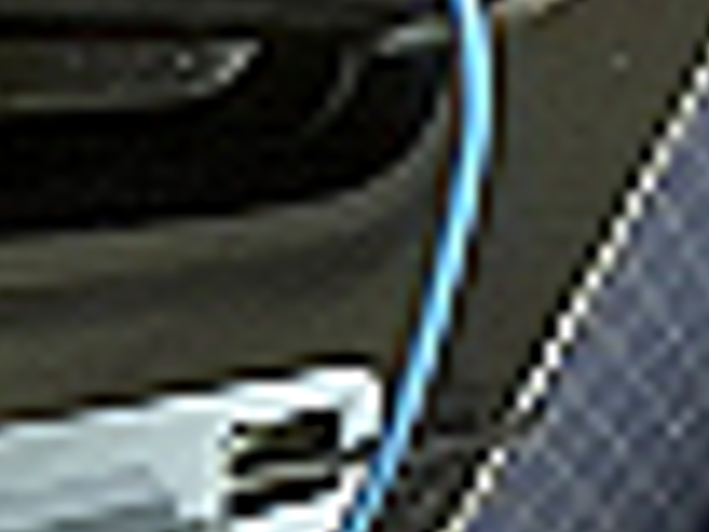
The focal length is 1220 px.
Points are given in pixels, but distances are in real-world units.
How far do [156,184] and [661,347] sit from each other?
851 mm

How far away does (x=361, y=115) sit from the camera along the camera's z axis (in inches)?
12.15

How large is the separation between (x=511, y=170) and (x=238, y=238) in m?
0.113

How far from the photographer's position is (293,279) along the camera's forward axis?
30.8 cm

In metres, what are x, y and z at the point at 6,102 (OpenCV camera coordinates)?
(-0.084, -0.039, 0.292)

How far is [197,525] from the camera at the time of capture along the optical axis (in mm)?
302

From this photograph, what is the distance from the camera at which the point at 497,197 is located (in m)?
0.353

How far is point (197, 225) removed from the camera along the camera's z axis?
26.0 centimetres

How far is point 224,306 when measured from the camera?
0.298 meters

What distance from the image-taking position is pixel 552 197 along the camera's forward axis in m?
0.369

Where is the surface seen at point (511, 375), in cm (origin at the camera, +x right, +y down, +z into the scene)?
(4.8, 3.4, 38.0)

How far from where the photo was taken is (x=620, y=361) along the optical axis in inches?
40.58

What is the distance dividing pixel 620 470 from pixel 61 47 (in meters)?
0.877

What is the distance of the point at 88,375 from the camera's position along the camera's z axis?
11.00 inches

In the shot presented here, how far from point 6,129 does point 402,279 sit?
0.111 metres

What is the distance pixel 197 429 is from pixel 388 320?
0.209 feet

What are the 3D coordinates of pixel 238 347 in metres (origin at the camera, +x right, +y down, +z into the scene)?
(-0.029, 0.021, 0.305)
